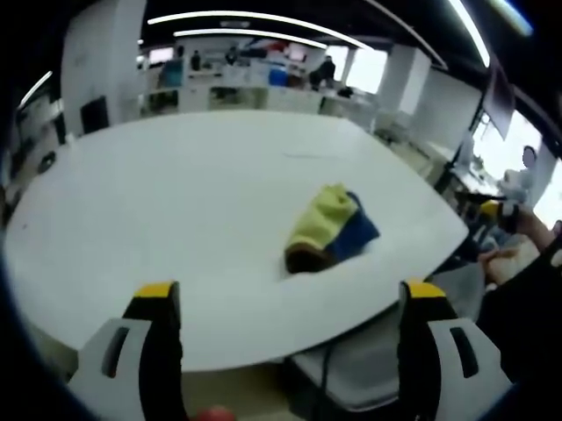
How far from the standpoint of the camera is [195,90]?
1736 millimetres

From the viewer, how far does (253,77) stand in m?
2.019

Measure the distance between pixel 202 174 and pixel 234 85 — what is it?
207.1cm

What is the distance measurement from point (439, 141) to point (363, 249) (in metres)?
4.953

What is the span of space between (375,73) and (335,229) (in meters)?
5.582

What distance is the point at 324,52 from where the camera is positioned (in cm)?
406.7

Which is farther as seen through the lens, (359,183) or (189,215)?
(359,183)

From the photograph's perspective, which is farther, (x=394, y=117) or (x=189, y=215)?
(x=394, y=117)

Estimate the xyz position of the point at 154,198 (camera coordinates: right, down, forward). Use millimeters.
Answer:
(-350, -17, 403)

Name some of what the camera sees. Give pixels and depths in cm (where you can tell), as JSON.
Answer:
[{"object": "crumpled garment", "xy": [330, 230], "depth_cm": 37.4}, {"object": "grey chair", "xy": [369, 367]}, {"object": "large white table", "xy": [176, 210], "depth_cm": 39.1}]

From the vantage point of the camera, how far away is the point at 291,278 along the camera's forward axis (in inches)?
13.14

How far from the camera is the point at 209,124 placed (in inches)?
31.04

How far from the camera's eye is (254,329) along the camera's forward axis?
250 mm

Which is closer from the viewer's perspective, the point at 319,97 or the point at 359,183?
the point at 359,183

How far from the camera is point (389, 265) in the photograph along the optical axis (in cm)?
38.9

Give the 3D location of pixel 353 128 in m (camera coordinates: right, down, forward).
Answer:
(0.456, -0.533, 1.164)

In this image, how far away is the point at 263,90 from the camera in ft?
7.371

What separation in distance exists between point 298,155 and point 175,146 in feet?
1.592
